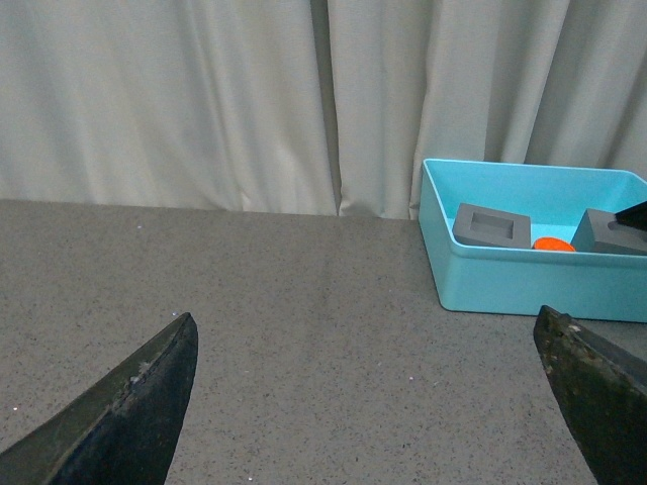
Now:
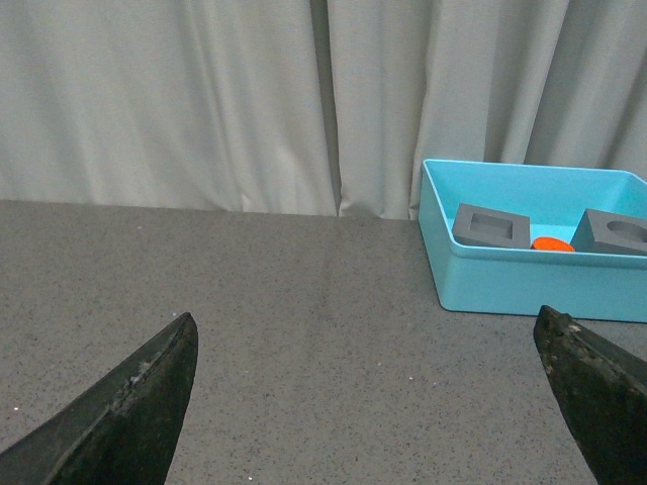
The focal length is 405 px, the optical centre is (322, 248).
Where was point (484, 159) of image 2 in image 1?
[485, 158]
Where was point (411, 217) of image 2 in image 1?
[412, 217]
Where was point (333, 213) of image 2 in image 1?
[333, 213]
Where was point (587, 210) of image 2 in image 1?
[588, 210]
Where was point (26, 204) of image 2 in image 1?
[26, 203]
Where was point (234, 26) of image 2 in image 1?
[234, 25]
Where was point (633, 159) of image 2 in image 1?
[634, 158]
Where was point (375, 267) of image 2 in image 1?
[375, 267]
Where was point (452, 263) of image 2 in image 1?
[452, 263]
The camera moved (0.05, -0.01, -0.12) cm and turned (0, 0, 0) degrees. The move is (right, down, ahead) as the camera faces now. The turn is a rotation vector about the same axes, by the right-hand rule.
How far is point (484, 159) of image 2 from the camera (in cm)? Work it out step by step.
Match in image 1: (485, 158)
Lens distortion: small
With the camera's turn undone = (485, 158) rotated by (0, 0, 0) degrees = (485, 158)
Disparity in x = 485 - 484 = 1 px, too small to triangulate
Estimated depth ≈ 63.8 cm
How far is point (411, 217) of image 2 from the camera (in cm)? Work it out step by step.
Match in image 1: (412, 217)
Lens distortion: small
With the camera's turn undone = (412, 217) rotated by (0, 0, 0) degrees = (412, 217)
Disparity in x = 412 - 411 = 1 px, too small to triangulate
Estimated depth ≈ 68.1 cm
